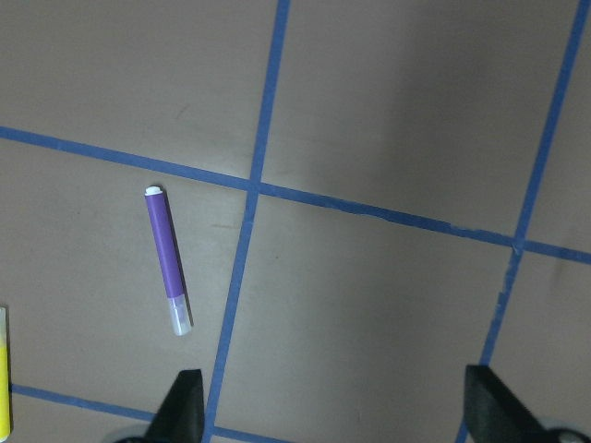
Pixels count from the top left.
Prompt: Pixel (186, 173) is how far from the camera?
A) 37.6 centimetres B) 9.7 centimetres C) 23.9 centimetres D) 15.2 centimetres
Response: A)

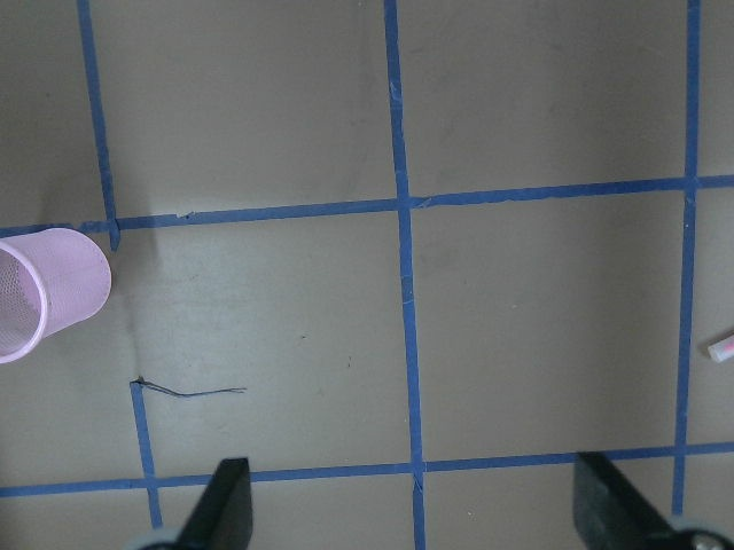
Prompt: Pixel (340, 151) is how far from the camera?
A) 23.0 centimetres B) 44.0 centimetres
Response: B)

